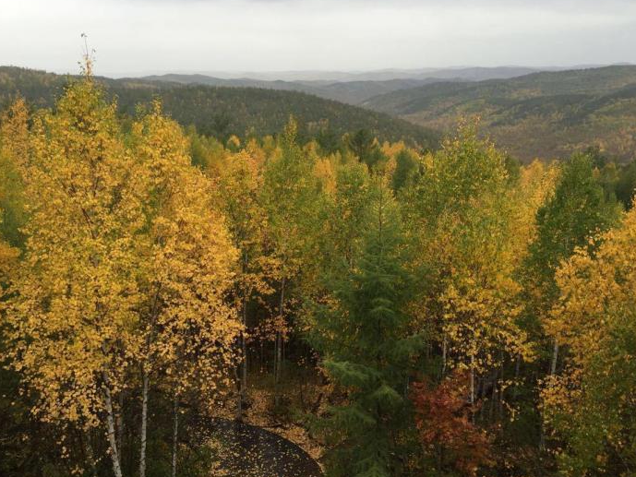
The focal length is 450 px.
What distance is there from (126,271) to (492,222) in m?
15.2

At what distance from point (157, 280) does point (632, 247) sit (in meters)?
18.3

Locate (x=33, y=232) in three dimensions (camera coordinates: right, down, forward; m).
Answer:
(-10.79, -0.25, 16.97)

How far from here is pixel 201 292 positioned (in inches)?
699

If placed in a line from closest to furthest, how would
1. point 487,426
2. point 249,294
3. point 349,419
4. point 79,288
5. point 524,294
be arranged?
point 79,288, point 349,419, point 487,426, point 524,294, point 249,294

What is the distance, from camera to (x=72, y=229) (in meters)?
15.6

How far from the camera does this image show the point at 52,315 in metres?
14.8

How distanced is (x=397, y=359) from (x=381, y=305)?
7.60 feet

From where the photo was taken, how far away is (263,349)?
37525mm

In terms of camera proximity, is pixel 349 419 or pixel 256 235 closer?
pixel 349 419

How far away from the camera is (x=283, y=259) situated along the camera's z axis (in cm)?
3106

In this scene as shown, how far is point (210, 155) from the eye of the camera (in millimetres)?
62700

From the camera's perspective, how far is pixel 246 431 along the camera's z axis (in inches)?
1125

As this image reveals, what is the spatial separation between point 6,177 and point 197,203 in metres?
24.6

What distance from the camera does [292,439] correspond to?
91.1 ft

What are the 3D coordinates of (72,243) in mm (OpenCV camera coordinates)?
(-8672, 161, 15811)

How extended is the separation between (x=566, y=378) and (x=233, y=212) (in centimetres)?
1953

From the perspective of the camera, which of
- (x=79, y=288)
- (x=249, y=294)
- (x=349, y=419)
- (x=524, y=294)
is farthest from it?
(x=249, y=294)

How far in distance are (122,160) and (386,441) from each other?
49.1 feet

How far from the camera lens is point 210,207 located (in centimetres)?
2778

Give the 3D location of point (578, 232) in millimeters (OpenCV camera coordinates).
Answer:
(13642, -344, 23781)

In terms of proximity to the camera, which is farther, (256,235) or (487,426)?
(256,235)
